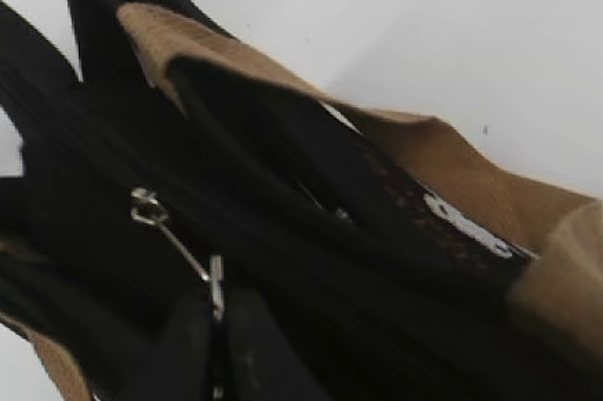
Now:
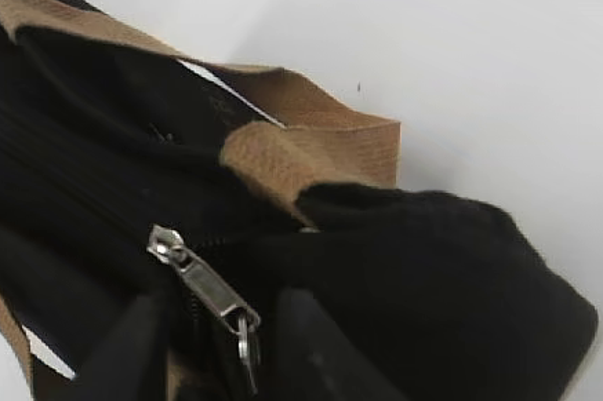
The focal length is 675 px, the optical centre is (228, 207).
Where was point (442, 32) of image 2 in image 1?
[592, 85]
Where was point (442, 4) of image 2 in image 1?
[594, 52]
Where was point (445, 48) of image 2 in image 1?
[595, 105]
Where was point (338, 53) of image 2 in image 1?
[460, 92]
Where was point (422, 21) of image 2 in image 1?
[569, 68]
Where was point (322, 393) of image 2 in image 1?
on the gripper
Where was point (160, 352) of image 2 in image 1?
on the gripper
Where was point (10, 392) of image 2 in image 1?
out of view
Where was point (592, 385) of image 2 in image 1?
out of view
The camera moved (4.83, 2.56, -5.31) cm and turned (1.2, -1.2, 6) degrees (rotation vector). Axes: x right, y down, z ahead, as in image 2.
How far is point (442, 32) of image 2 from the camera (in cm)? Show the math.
Match in image 1: (592, 85)
Lens distortion: small
With the camera's turn undone = (592, 85) rotated by (-1.2, 1.2, -6) degrees = (595, 60)
Disparity in x = 595 − 442 = 153 px
Pixels from centre = 595 − 228 = 367 px
Depth = (focal length × move right − pixels from centre × move ahead) / disparity = (675 × 4.83 − 367 × (-5.31)) / 153 = (3260.25 − (-1948.77)) / 153 = 5209.02 / 153 = 34.0 cm
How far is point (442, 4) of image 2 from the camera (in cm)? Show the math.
Match in image 1: (594, 52)
Lens distortion: small
With the camera's turn undone = (594, 52) rotated by (-1.2, 1.2, -6) degrees = (593, 27)
Disparity in x = 593 − 442 = 151 px
Pixels from centre = 593 − 228 = 365 px
Depth = (focal length × move right − pixels from centre × move ahead) / disparity = (675 × 4.83 − 365 × (-5.31)) / 151 = (3260.25 − (-1938.15)) / 151 = 5198.4 / 151 = 34.4 cm
